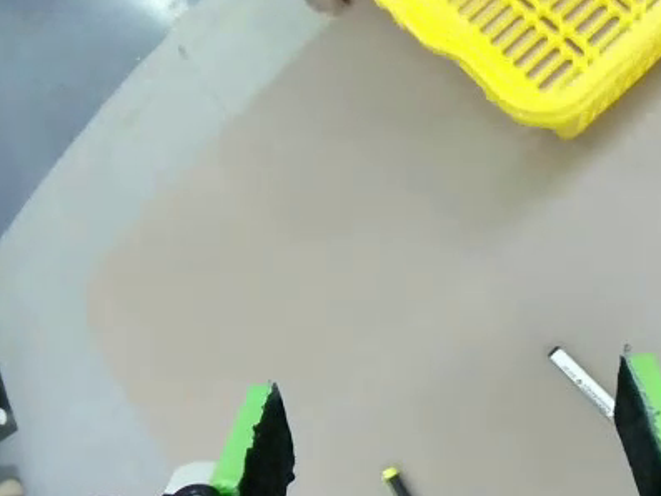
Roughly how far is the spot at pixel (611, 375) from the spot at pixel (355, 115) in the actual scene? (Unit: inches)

11.4 in

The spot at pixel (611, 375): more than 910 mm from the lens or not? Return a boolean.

false

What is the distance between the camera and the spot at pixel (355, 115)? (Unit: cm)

49.4 cm

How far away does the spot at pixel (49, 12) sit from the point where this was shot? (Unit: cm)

208.3 cm

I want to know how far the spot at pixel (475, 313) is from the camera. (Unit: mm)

441 mm

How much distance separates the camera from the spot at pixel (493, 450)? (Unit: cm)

42.7 cm

